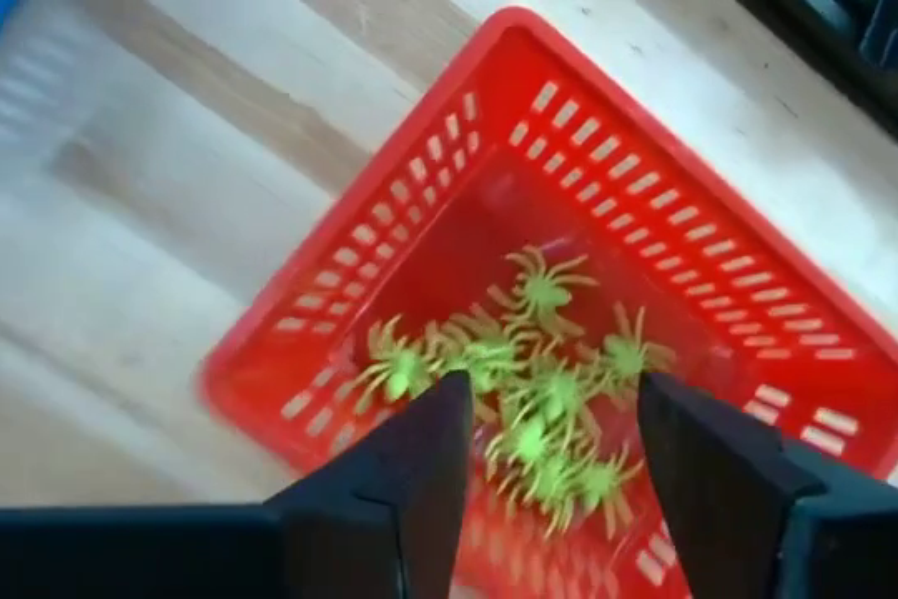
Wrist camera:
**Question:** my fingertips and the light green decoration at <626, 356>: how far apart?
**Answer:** 80 millimeters

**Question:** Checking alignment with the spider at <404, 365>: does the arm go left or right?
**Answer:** Left

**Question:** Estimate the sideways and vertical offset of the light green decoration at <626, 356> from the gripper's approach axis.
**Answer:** 27 millimeters right, 27 millimeters down

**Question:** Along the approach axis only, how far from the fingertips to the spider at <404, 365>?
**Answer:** 56 millimeters

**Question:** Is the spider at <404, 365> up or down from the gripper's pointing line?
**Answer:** Down

